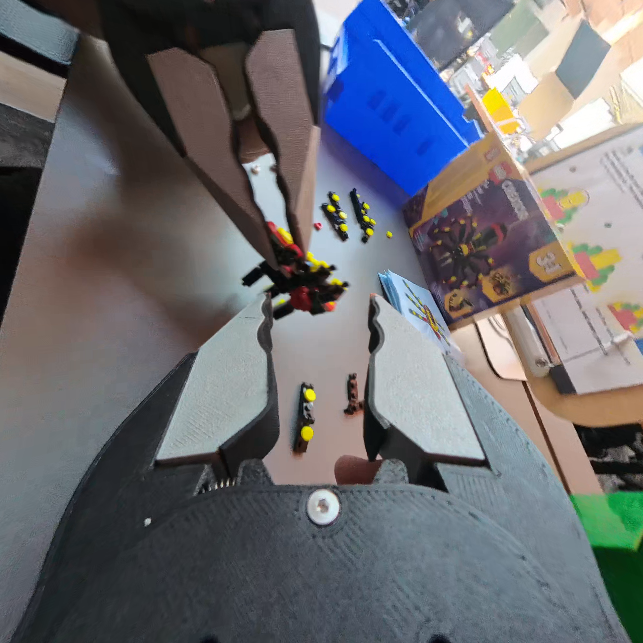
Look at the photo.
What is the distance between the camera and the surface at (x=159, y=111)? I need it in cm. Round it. 12 centimetres
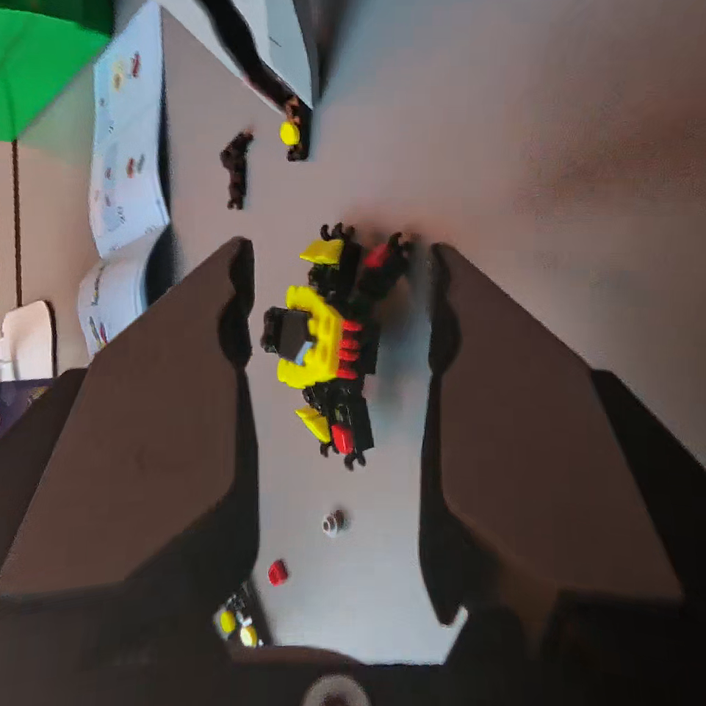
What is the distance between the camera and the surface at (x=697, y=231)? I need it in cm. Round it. 12 centimetres
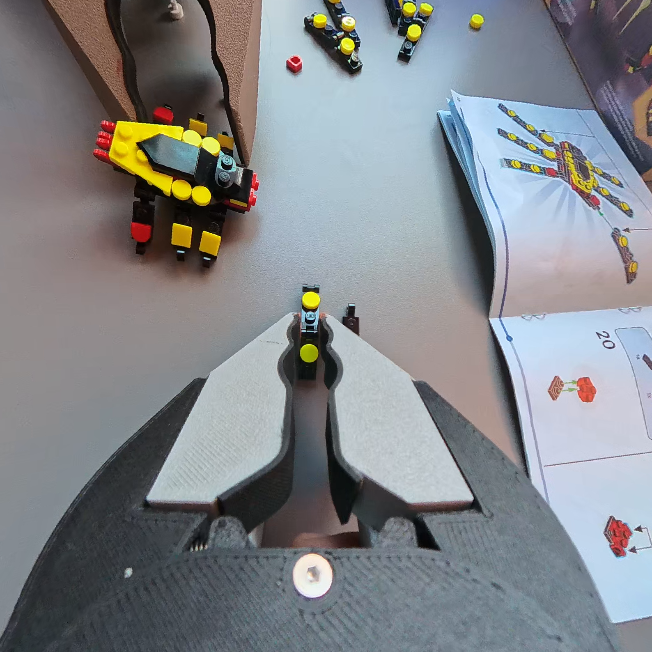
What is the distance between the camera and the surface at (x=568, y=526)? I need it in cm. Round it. 14 centimetres
